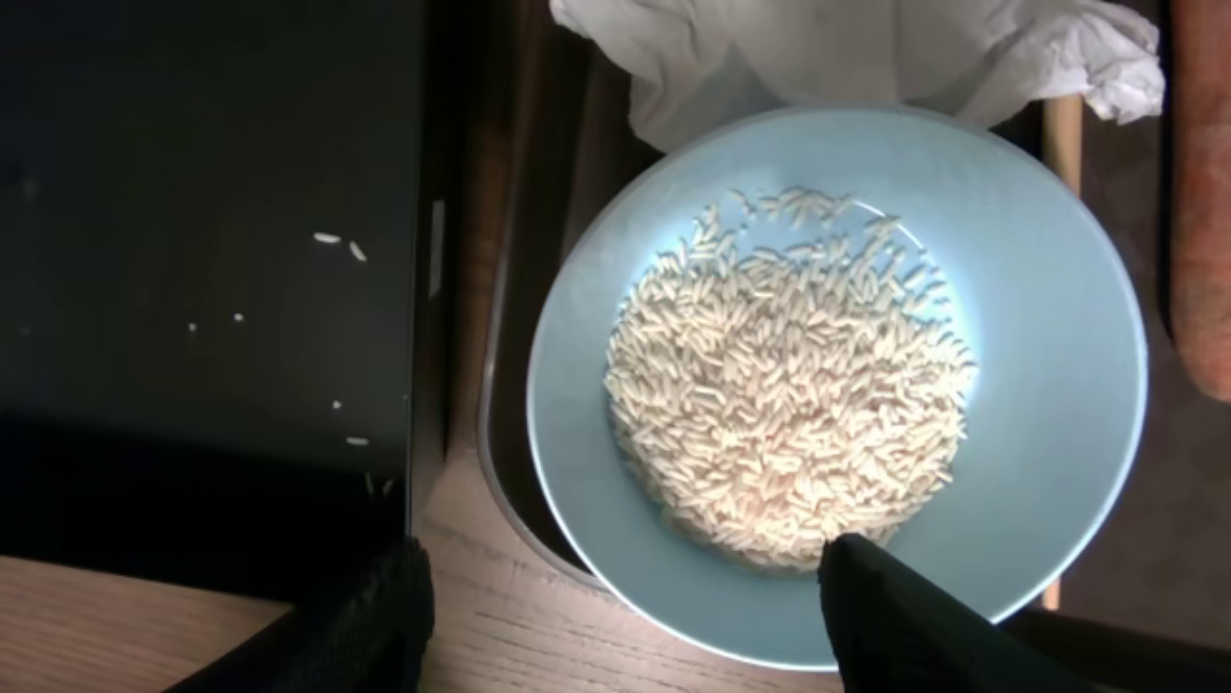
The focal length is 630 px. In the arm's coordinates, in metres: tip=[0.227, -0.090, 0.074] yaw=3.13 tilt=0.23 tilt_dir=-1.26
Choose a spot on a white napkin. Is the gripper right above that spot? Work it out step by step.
White napkin: pixel (728, 58)
Spot straight below the gripper: (636, 416)
Offset right in the picture ≈ 0.019 m
Offset up in the picture ≈ 0.084 m
Picture right, in the arm's axes = (cos(yaw), sin(yaw)) = (cos(3.13), sin(3.13)) = (-1.000, 0.012)
Picture up, in the arm's axes = (-sin(yaw), cos(yaw)) = (-0.012, -1.000)
Move = offset right × picture right + offset up × picture up = 0.019 × (-1.000, 0.012) + 0.084 × (-0.012, -1.000) = (-0.020, -0.084) m
New position = tip + move = (0.227, -0.090) + (-0.020, -0.084) = (0.207, -0.174) m
Distance to move = √((-0.020)² + (-0.084)²) = 0.086 m
Lined up (within 0.02 m)? 0.086 ≥ 0.02, so no
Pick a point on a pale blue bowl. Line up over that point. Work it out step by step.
Pale blue bowl: pixel (1014, 239)
Spot straight below the gripper: (636, 416)
Offset right in the picture ≈ 0.077 m
Offset up in the picture ≈ 0.048 m
Picture right, in the arm's axes = (cos(yaw), sin(yaw)) = (cos(3.13), sin(3.13)) = (-1.000, 0.012)
Picture up, in the arm's axes = (-sin(yaw), cos(yaw)) = (-0.012, -1.000)
Move = offset right × picture right + offset up × picture up = 0.077 × (-1.000, 0.012) + 0.048 × (-0.012, -1.000) = (-0.078, -0.047) m
New position = tip + move = (0.227, -0.090) + (-0.078, -0.047) = (0.149, -0.137) m
Distance to move = √((-0.078)² + (-0.047)²) = 0.091 m
Already lined up (within 0.02 m)? 0.091 ≥ 0.02, so no
